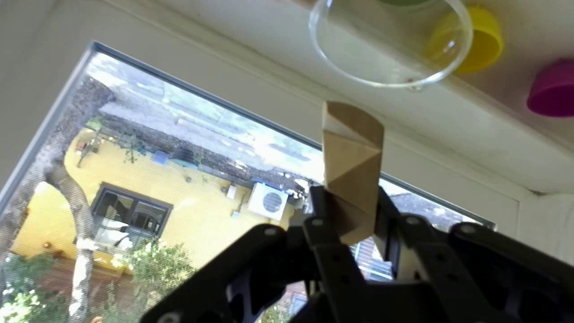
<question>Range to point (425, 50)?</question>
<answer>~28.6 centimetres</answer>
<question>Need the camera-distance difference: point (397, 197) minus point (535, 259).</question>
<answer>~27.2 centimetres</answer>
<question>How far away does point (367, 220) sit from the point where this was shot?</question>
<answer>~15.3 centimetres</answer>
